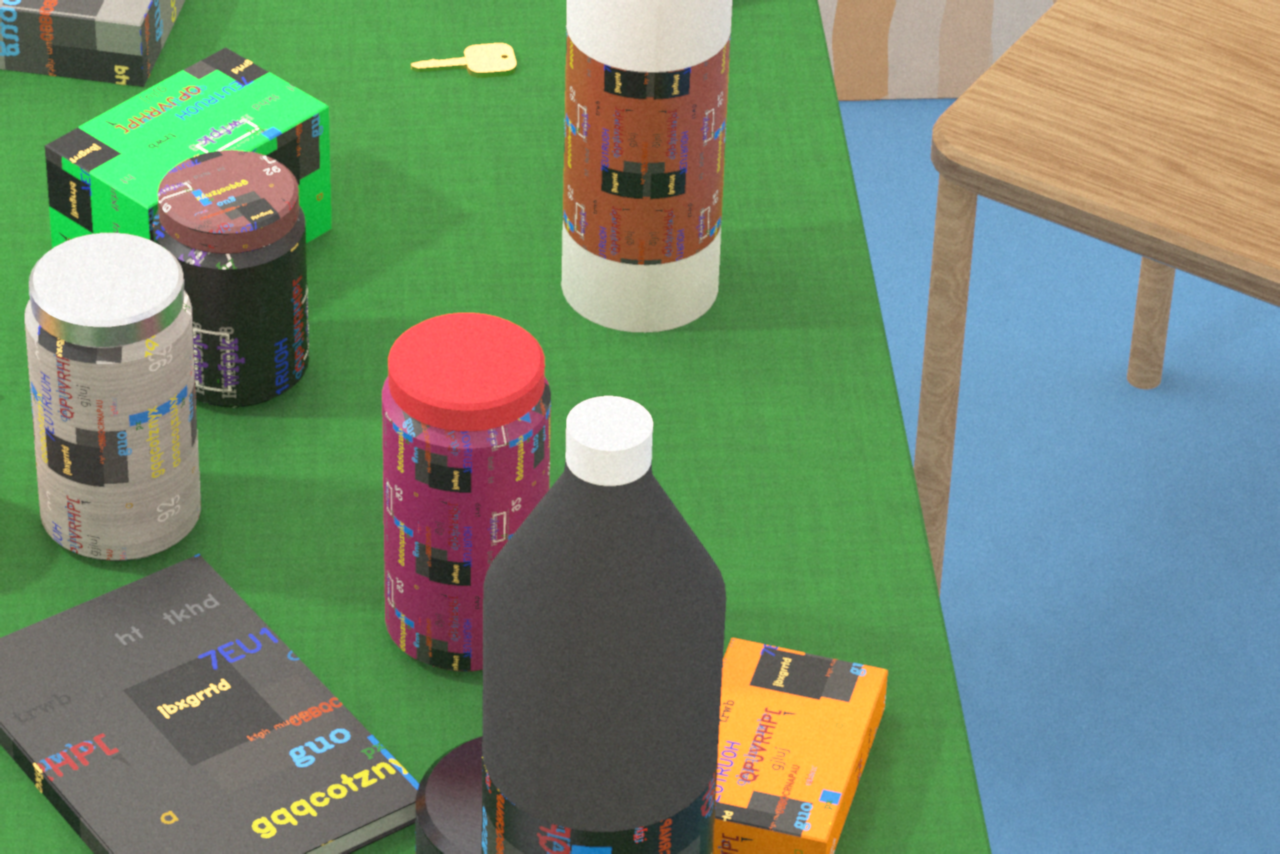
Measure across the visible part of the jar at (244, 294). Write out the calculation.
Physical span: about 11.8 cm
Endpoints: (212, 152), (268, 400)
Apparent span = sqrt((268 - 212)^2 + (400 - 152)^2) = 254 px
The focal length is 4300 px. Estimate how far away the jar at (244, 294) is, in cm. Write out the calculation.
Depth = focal length * physical span / apparent span = 4300 * 11.8 / 254 = 199.8 cm
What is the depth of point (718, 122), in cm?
200.0
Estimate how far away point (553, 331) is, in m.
2.051
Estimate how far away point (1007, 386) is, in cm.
348.7
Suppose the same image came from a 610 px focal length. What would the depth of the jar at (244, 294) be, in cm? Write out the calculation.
Depth = focal length * physical span / apparent span = 610 * 11.8 / 254 = 28.3 cm
